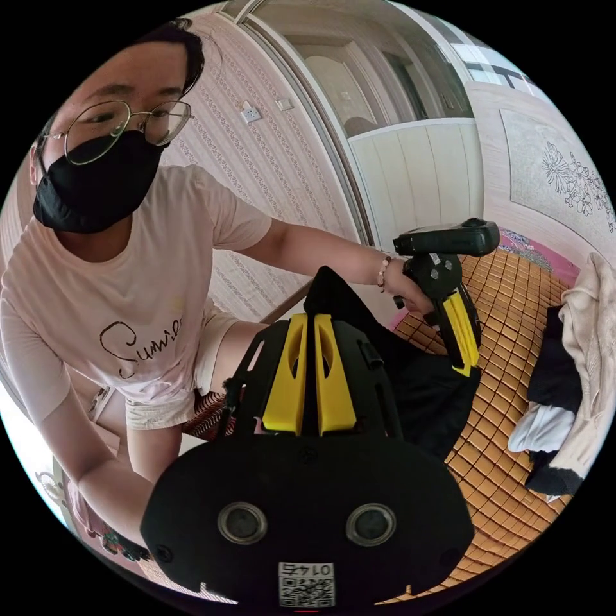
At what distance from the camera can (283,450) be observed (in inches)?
1.76

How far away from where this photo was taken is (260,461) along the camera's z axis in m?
0.04

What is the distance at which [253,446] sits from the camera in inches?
1.77

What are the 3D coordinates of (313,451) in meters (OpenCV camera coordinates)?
(0.001, 0.042, 0.045)

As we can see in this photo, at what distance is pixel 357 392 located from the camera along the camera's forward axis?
0.07 meters

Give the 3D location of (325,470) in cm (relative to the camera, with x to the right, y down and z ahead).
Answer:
(0.5, 4.5, 3.9)

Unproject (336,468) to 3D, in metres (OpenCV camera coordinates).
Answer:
(0.008, 0.044, 0.040)

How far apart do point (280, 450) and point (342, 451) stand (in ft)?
0.06

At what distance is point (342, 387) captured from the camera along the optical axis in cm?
7.0

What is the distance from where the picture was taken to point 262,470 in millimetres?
39

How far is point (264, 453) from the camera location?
43 millimetres

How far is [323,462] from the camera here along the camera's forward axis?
0.04 meters

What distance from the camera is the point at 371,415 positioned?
0.06 metres
